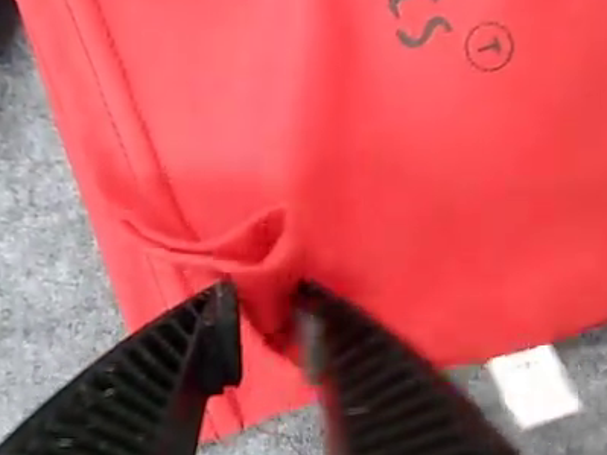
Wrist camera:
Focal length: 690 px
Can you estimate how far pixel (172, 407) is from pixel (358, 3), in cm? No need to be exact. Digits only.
10
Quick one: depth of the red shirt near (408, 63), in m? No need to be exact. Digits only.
0.15
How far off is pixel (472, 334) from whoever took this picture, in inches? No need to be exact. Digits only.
6
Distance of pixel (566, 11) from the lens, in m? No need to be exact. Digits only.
0.15
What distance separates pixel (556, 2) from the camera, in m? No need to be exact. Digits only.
0.15
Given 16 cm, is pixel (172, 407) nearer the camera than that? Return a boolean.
True
